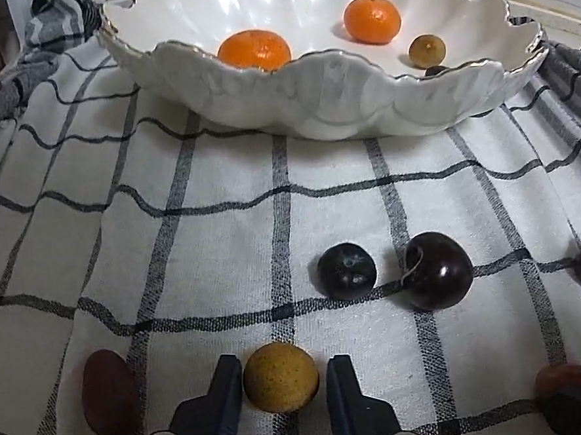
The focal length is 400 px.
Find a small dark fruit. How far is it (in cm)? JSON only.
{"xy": [439, 269], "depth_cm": 13.3}
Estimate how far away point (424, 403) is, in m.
0.122
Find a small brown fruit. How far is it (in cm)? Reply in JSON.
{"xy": [282, 378], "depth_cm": 11.1}
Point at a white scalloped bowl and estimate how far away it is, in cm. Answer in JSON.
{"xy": [340, 89], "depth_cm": 14.1}
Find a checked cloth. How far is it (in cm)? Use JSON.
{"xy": [85, 216], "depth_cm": 17.9}
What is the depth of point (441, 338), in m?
0.138
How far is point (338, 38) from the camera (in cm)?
29.4
